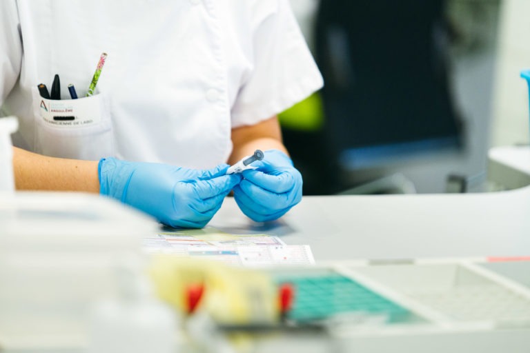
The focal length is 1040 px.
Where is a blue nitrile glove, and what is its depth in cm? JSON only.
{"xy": [167, 189], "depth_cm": 132.3}
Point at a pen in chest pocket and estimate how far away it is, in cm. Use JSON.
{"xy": [96, 74], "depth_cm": 141.8}
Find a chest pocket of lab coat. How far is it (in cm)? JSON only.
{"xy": [73, 127], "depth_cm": 143.6}
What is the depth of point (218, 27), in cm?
149.1
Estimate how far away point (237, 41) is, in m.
1.555
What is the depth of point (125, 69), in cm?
144.2
